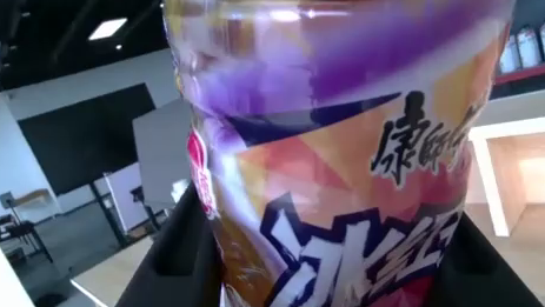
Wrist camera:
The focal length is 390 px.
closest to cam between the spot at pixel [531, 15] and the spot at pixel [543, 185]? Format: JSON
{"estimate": "spot at pixel [543, 185]"}
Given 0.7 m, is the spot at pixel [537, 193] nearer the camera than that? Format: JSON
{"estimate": true}
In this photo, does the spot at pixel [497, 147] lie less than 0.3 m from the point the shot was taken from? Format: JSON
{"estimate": false}
